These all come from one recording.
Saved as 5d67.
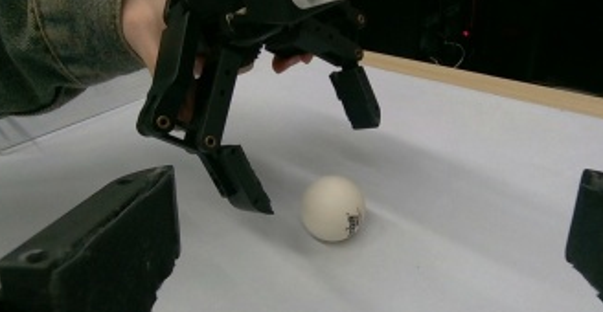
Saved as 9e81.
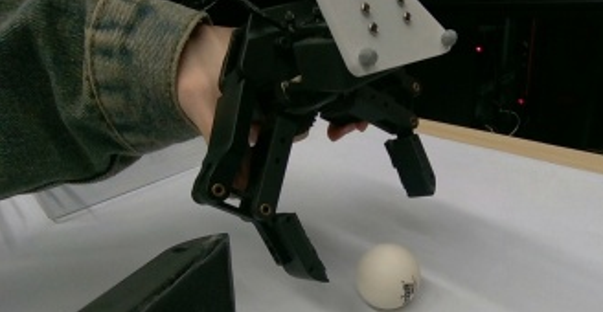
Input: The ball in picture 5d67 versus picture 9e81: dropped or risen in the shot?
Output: risen
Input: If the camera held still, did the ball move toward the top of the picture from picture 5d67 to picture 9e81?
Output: no
